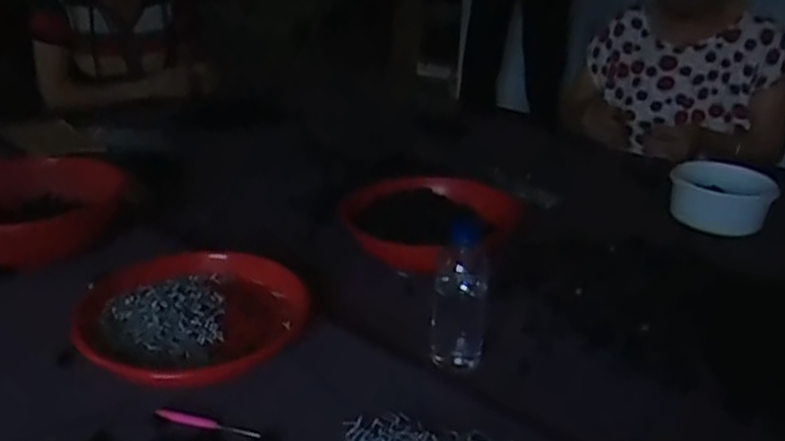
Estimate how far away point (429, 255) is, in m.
0.956
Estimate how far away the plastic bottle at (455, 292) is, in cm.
76.2
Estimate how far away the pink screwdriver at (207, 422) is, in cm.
64.0
